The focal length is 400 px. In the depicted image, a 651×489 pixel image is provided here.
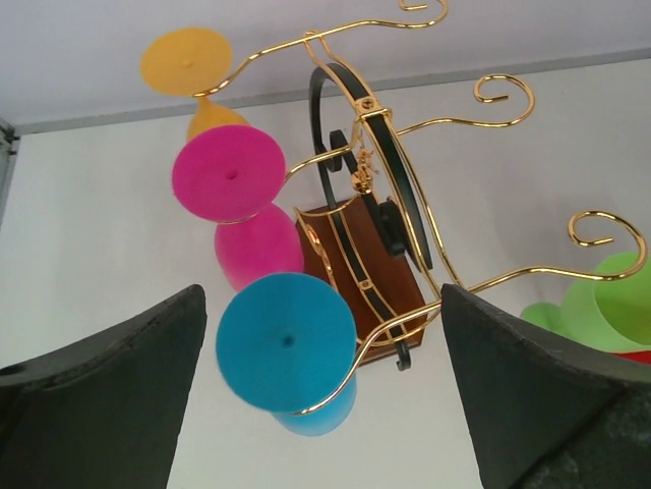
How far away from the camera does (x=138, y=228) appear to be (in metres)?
0.559

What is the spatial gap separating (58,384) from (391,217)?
245 millimetres

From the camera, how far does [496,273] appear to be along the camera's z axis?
51.7cm

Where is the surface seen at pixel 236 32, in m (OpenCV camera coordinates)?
(-0.130, -0.299, 0.553)

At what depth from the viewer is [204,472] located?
17.19 inches

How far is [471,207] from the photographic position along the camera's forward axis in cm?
55.8

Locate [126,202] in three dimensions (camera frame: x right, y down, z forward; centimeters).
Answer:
(-29.6, -6.3, 57.8)

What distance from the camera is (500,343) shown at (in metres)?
0.099

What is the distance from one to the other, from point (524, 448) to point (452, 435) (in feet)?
1.330

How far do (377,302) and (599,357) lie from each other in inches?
15.49

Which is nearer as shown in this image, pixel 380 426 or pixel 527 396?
pixel 527 396

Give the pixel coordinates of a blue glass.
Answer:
[286,341]

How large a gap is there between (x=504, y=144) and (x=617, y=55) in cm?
28.8

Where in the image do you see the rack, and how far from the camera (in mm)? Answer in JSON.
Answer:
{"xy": [368, 268], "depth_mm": 510}

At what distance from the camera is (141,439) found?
0.319ft

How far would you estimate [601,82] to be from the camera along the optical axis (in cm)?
64.2

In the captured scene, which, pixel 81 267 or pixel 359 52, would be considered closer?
pixel 81 267

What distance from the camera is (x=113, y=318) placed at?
1.668 feet

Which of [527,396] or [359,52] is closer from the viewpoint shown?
[527,396]

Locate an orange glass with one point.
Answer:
[186,61]
